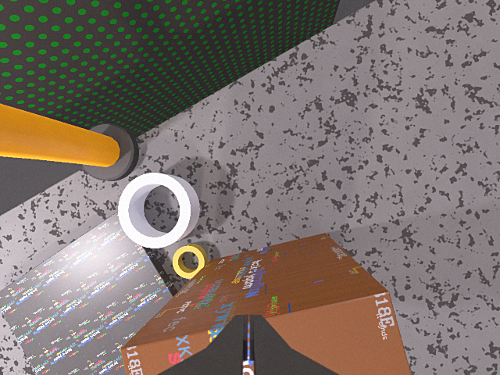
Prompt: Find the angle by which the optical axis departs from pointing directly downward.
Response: Roughly 6 deg.

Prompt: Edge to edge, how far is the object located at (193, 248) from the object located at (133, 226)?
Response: Roughly 0.4 inches.

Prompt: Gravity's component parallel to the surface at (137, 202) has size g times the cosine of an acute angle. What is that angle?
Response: Roughly 0 deg.

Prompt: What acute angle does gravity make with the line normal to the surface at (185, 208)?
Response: Roughly 0 deg.

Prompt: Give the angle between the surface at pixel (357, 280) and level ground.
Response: Roughly 90 deg.

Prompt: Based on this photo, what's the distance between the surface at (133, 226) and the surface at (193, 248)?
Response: Roughly 3.5 inches.

